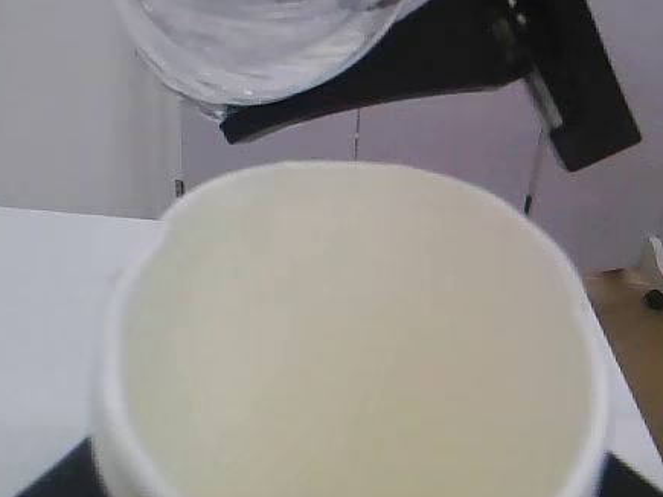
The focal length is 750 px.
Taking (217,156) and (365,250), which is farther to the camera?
(217,156)

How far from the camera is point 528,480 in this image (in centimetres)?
9.5

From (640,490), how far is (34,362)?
1.162ft

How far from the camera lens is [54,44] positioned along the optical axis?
0.97 metres

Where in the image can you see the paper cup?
(354, 389)

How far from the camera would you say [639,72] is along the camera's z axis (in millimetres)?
1626

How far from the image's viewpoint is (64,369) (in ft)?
1.25

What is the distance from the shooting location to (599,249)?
1844 mm

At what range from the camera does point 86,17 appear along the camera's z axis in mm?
1056

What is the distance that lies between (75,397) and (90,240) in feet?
0.56

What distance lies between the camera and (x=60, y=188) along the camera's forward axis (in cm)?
103.5

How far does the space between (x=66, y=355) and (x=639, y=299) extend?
1.77 metres

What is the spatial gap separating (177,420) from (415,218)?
0.155 ft

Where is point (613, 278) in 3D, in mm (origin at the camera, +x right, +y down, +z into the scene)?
(720, 76, 1934)

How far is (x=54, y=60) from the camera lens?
3.201 feet

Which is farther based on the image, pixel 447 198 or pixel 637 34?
pixel 637 34

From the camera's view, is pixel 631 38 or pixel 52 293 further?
pixel 631 38

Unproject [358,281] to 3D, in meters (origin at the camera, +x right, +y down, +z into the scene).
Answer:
(0.005, 0.005, 0.125)
